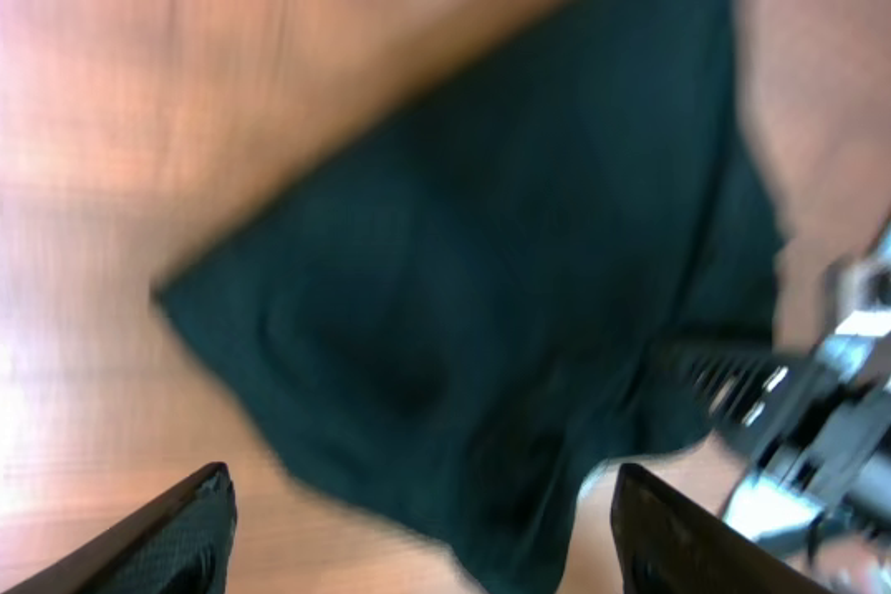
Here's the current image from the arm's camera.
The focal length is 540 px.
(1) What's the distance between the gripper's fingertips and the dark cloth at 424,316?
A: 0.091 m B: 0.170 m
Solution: B: 0.170 m
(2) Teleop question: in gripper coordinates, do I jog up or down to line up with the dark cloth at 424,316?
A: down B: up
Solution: A: down
